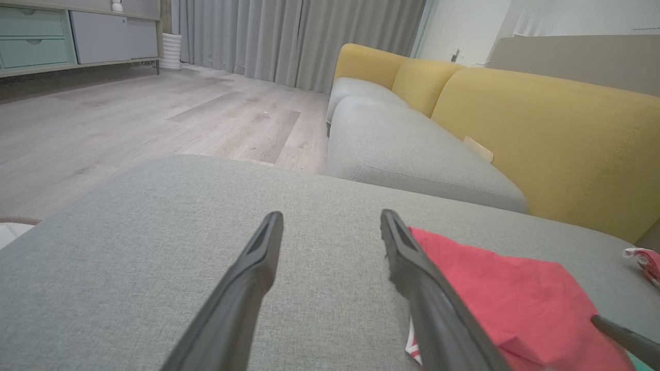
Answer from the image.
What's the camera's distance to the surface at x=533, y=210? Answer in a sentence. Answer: I'd say 0.742 metres.
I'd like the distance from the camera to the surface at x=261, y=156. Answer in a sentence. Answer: It's about 1.344 metres away.
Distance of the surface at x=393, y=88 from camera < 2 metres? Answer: no
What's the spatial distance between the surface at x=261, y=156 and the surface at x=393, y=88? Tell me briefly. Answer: Close to 1.891 metres.
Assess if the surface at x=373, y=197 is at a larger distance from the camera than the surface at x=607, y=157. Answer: no
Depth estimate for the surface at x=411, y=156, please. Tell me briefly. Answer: 0.724 metres, roughly.
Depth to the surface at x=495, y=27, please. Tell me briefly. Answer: 1.607 metres or so.
